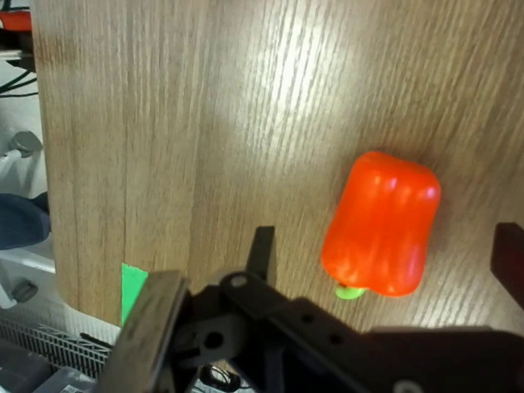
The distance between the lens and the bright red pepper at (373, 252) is 17.6 centimeters.
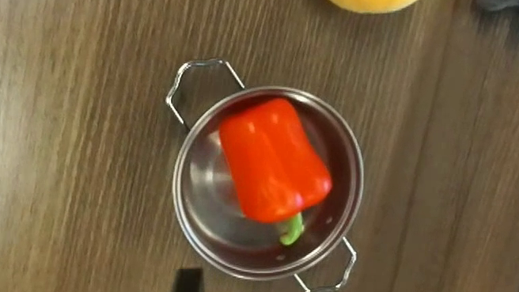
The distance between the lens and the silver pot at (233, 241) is 32.0 centimeters.
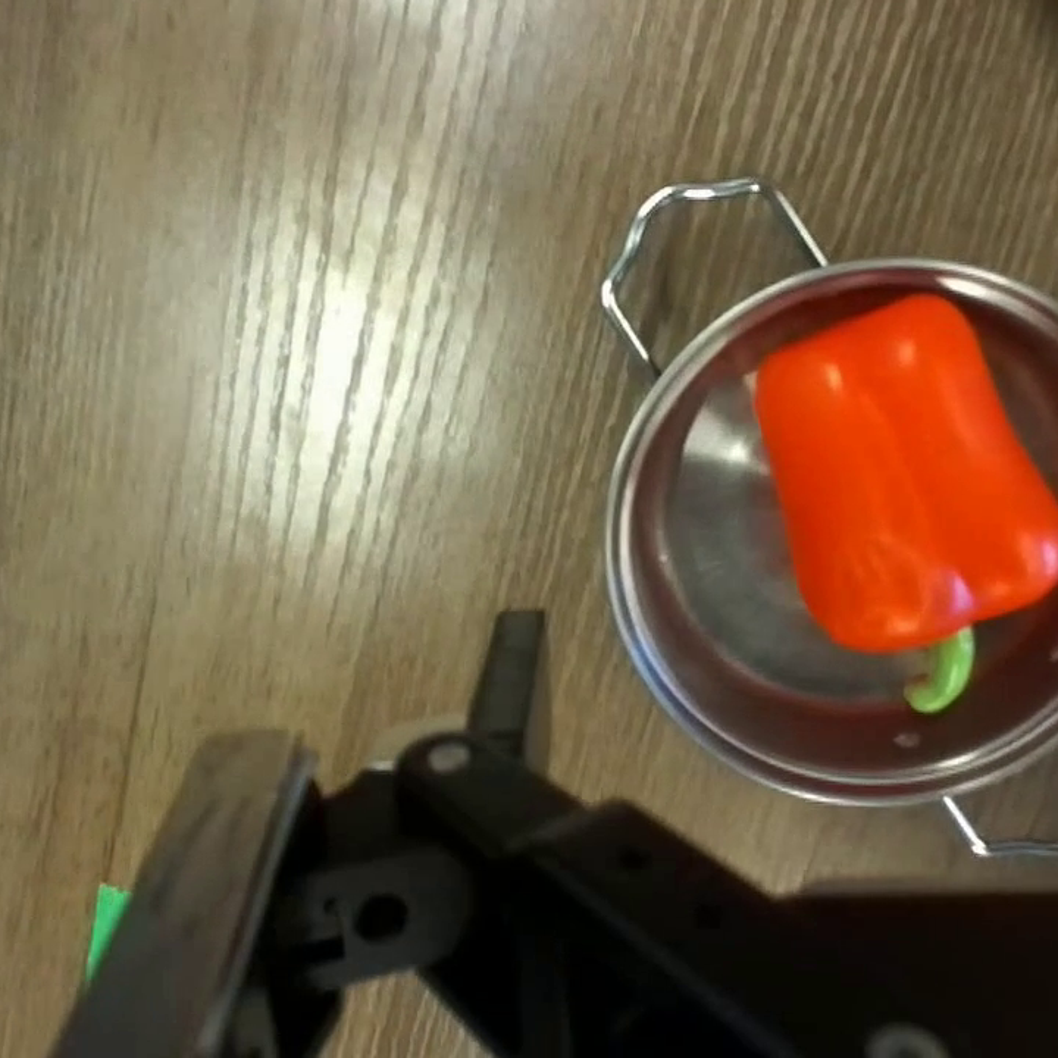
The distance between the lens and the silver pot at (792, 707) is 21.8 centimeters.
